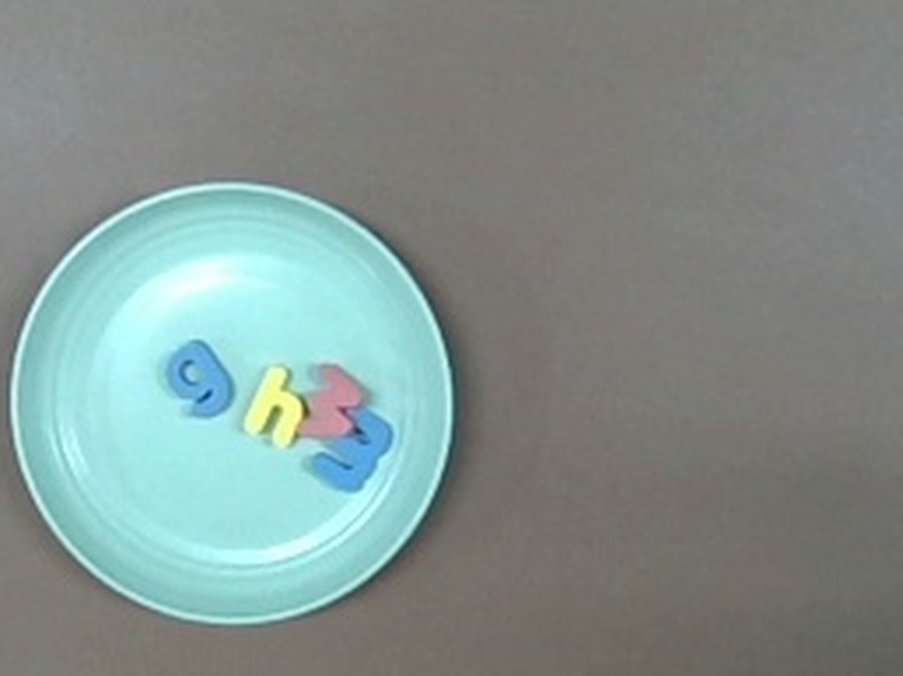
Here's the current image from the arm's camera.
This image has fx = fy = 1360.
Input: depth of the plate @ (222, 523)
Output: 64.0 cm.
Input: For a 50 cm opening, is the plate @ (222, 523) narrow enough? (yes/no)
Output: Yes.
